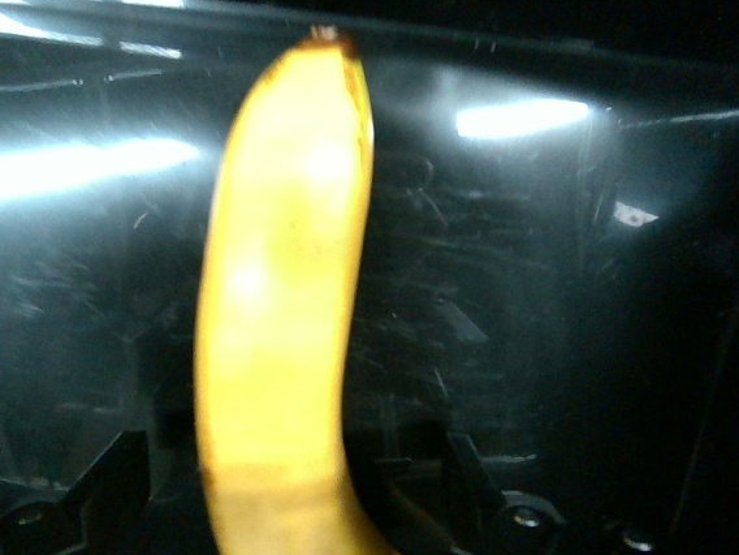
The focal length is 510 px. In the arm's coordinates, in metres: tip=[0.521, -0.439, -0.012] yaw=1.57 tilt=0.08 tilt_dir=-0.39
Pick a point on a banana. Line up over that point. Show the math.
Banana: at (284, 249)
Spot straight below the gripper: (295, 462)
Gap right in the image: about 0.004 m
Gap up in the image: about 0.075 m
Image right, in the arm's axes = (cos(yaw), sin(yaw)) = (cos(1.57), sin(1.57)) = (0.001, 1.000)
Image up, in the arm's axes = (-sin(yaw), cos(yaw)) = (-1.000, 0.001)
Move = gap right * image right + gap up * image up = 0.004 * (0.001, 1.000) + 0.075 * (-1.000, 0.001) = (-0.075, 0.004) m
Target = tip + move = (0.521, -0.439) + (-0.075, 0.004) = (0.446, -0.435) m
Length of the move = sqrt((-0.075)^2 + 0.004^2) = 0.075 m
Lined up to begin with (within 0.02 m)? 0.075 >= 0.02, so no
